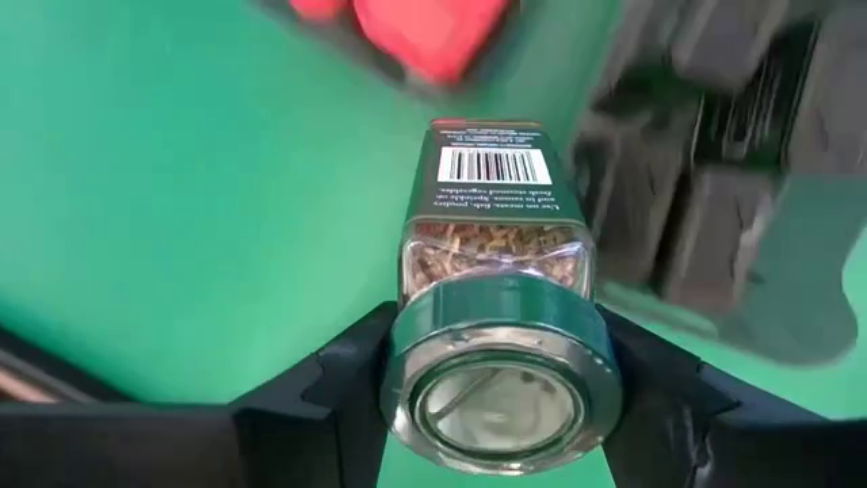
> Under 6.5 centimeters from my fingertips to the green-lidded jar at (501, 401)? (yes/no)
Yes
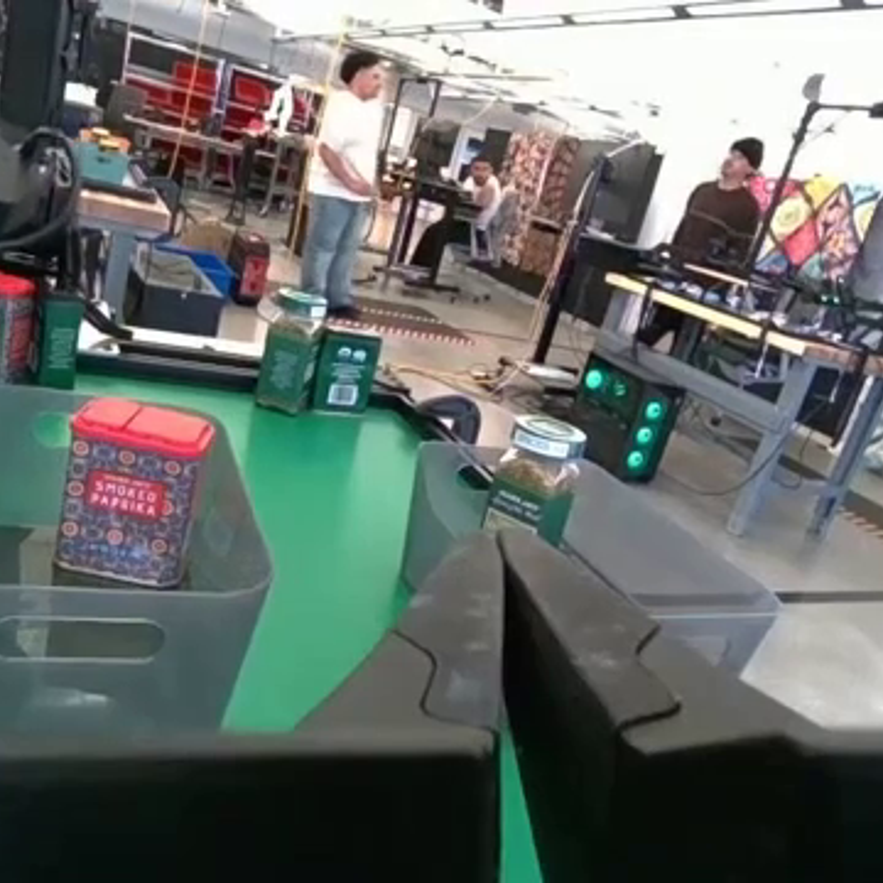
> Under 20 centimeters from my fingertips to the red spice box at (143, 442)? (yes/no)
No
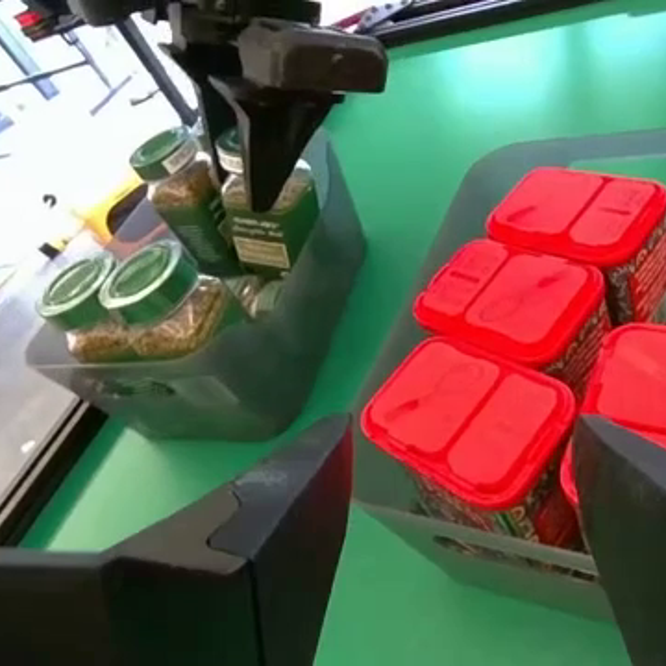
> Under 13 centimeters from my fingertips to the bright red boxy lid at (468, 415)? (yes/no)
Yes
